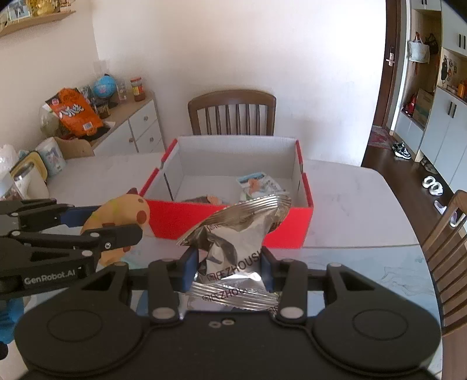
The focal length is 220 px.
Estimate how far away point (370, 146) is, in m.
2.07
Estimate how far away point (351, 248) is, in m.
0.36
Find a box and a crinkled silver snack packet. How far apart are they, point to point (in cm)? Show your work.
Box: pixel (198, 165), depth ≈ 52.0 cm
Crinkled silver snack packet: pixel (232, 235), depth ≈ 13.0 cm
Difference across the image ≈ 12.9 cm
Depth difference = 52.0 − 13.0 = 39.0 cm
Distance = √(difference across the image² + depth difference²) = √(12.9² + 39.0²) = 41.1 cm
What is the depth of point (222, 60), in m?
0.94
